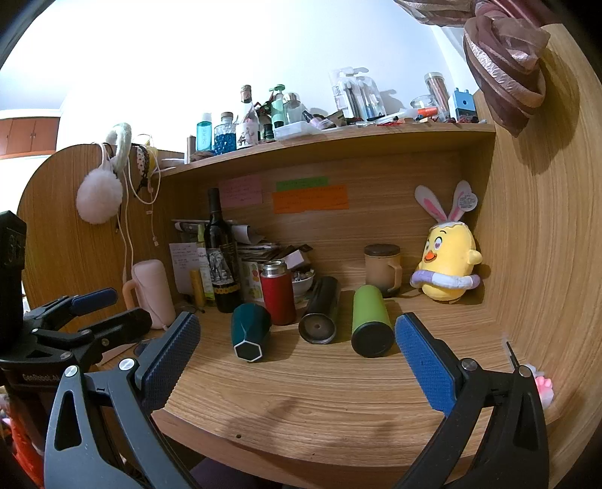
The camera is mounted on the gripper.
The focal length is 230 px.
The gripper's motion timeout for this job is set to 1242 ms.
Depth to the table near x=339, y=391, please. 259 mm
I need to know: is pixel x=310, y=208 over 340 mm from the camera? Yes
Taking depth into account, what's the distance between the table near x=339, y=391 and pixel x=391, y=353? 115 mm
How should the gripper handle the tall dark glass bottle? Grip it gently but firmly around the body and keep it upright so it doesn't slip or break.
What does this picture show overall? A robot gripper reaches toward a wooden desk with a shelf, where cups, tumblers, a bottle and a plush toy are arranged.
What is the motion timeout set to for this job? The motion timeout is set to 1242 ms.
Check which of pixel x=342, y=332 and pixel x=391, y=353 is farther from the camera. Pixel x=342, y=332
